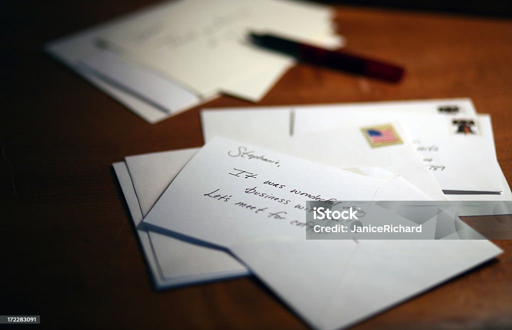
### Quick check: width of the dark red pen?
1.2 cm

